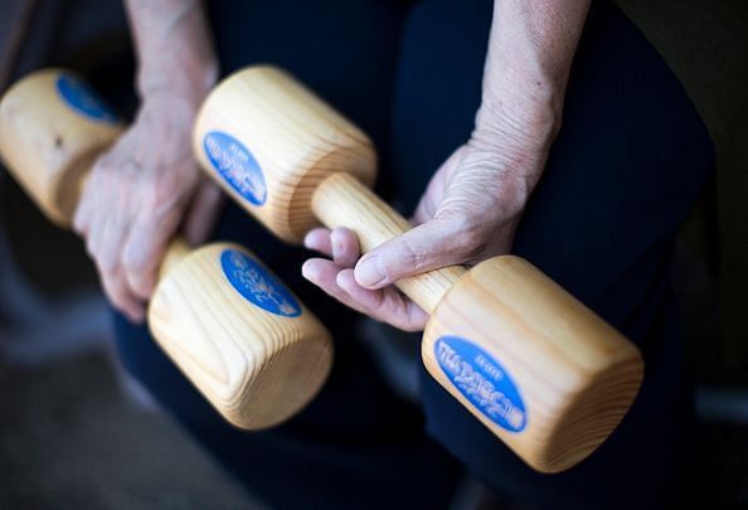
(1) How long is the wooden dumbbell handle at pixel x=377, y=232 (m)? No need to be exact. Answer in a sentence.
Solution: The actual length of the wooden dumbbell handle at pixel x=377, y=232 is close to 0.10 meters.
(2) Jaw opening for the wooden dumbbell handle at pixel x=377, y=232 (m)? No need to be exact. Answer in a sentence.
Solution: In reality, the wooden dumbbell handle at pixel x=377, y=232 is 0.03 meters wide.
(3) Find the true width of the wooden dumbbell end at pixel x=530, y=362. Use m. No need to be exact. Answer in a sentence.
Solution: To fit around the wooden dumbbell end at pixel x=530, y=362, the fingers should spread 0.08 meters.
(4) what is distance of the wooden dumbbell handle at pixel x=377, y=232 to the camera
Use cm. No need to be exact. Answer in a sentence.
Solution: The distance from the camera to the wooden dumbbell handle at pixel x=377, y=232 is 72 centimeters.
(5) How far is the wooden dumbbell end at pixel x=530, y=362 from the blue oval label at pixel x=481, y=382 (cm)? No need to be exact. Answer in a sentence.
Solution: The distance of the wooden dumbbell end at pixel x=530, y=362 from the blue oval label at pixel x=481, y=382 is about 3 centimeters.
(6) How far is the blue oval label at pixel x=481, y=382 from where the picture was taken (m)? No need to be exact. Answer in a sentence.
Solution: From where the picture was taken, the blue oval label at pixel x=481, y=382 is about 0.64 meters away.
